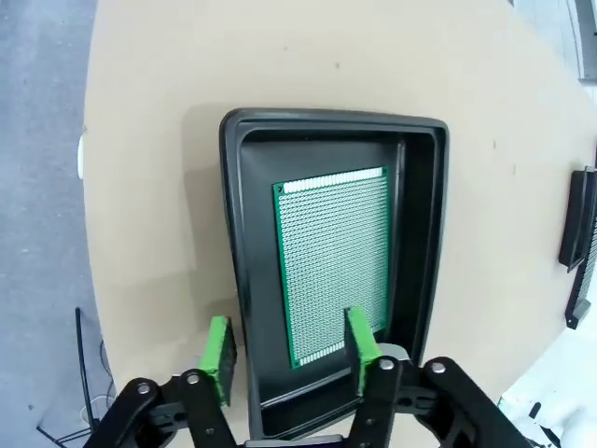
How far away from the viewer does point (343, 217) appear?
0.654ft

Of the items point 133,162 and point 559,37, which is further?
point 559,37

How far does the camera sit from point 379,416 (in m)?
0.079

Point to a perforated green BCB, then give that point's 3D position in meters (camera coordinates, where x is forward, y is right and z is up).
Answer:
(336, 261), at (0.204, 0.024, -0.020)

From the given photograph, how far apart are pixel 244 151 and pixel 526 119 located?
32.9 cm

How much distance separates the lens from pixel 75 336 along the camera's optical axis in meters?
0.878

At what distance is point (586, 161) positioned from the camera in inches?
19.30

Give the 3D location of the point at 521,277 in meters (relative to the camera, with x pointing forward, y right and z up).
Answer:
(0.383, 0.304, -0.067)

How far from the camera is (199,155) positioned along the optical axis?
0.492 ft

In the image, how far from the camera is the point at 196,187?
0.503ft

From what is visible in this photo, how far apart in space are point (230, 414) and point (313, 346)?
7.2cm

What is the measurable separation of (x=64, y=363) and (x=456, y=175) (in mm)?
1195

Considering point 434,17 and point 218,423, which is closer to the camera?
point 218,423

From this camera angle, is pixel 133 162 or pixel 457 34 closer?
pixel 133 162

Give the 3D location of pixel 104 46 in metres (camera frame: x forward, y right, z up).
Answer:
(0.115, -0.084, 0.079)

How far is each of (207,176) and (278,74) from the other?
6.3 centimetres

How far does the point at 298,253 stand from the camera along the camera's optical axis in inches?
7.43

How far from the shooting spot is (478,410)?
7.7 centimetres
